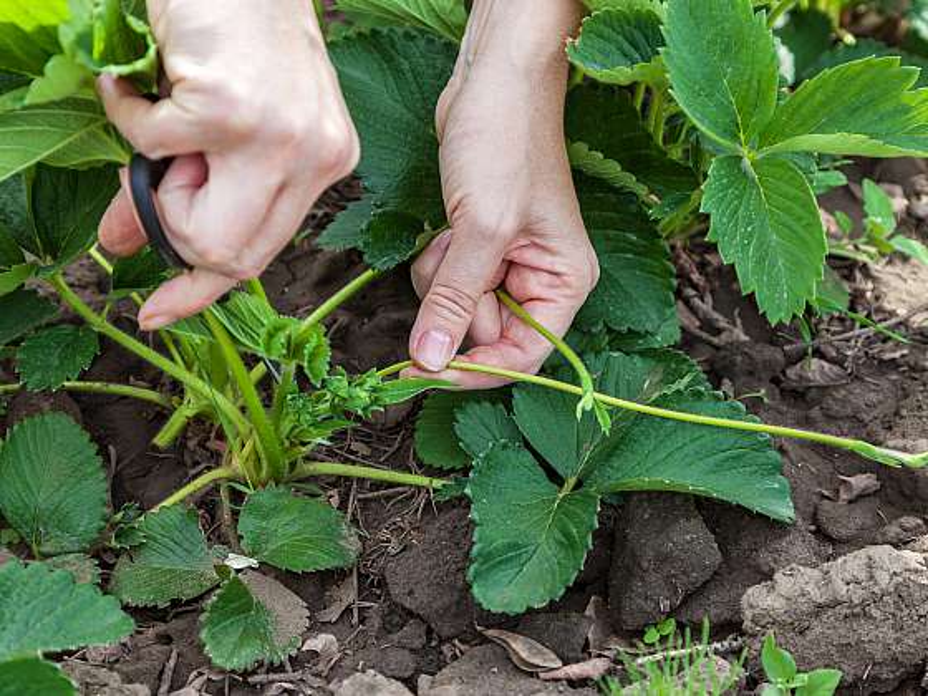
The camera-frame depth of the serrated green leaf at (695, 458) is 74.1 centimetres.
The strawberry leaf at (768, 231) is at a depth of 73.6 centimetres.
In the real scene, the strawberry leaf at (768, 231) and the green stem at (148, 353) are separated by 26.0 centimetres, point to point.
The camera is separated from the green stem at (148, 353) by 75.9 centimetres.
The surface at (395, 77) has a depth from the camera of 82.1 centimetres.
